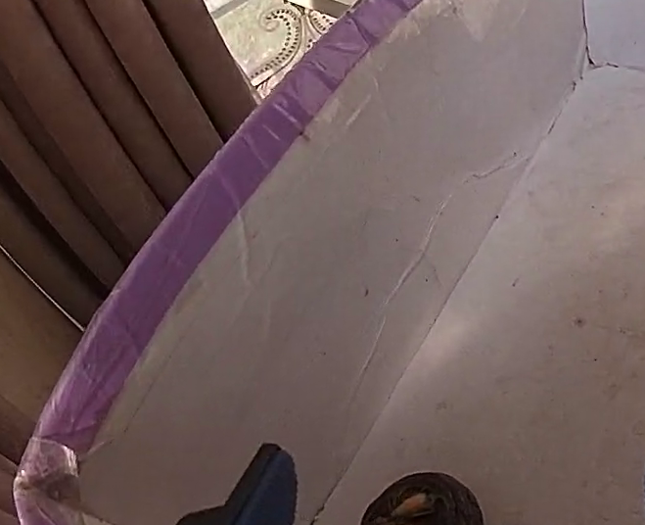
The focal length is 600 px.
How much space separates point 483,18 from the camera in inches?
8.30

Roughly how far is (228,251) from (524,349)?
0.118 m

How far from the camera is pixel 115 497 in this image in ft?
0.422

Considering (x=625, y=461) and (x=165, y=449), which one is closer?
(x=165, y=449)

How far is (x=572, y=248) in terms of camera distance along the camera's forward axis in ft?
0.745

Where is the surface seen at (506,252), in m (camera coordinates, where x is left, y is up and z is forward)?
(-0.075, 0.005, 0.239)

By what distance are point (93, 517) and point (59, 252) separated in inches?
26.72

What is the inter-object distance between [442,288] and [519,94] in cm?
9.2

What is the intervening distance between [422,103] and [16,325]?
538 millimetres

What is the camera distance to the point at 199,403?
0.493 ft

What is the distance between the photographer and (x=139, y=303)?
0.434ft

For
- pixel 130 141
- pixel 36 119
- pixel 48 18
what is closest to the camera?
pixel 48 18

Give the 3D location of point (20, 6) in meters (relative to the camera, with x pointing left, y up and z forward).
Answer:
(0.336, 0.266, 0.542)

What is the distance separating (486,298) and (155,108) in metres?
0.573

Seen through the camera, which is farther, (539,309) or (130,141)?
(130,141)

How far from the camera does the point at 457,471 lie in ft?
0.627

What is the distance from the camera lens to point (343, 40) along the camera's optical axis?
0.170m

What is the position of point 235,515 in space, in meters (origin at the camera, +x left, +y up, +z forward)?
(0.016, -0.040, 0.091)

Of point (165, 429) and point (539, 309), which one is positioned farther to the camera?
point (539, 309)

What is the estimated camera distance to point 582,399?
7.39 inches

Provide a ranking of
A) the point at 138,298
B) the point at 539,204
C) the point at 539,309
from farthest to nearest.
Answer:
the point at 539,204 → the point at 539,309 → the point at 138,298

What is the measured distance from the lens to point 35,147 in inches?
25.57

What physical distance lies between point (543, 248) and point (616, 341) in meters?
0.053
